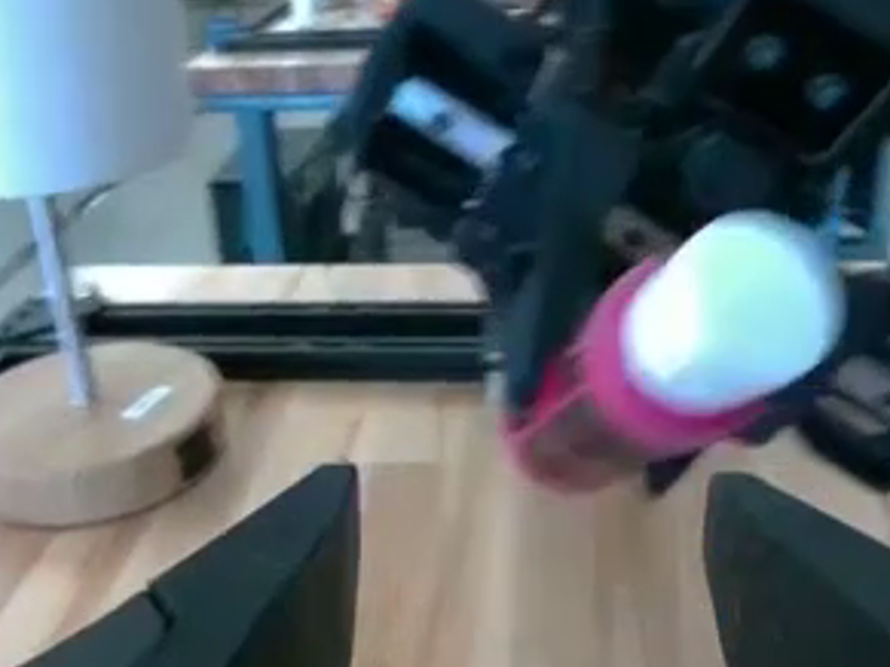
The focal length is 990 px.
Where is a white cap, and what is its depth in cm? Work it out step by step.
Position in the image: (735, 316)
Edge pixels: (648, 395), (822, 240)
Size in pixels = sqrt((822 - 648)**2 + (395 - 240)**2) = 233 px
Physical size ~ 3.6 cm
Distance = focal length * physical size / size in pixels = 990 * 3.6 / 233 = 15.3 cm
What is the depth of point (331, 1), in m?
1.92
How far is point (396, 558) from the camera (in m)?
0.46
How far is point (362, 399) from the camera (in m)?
0.59
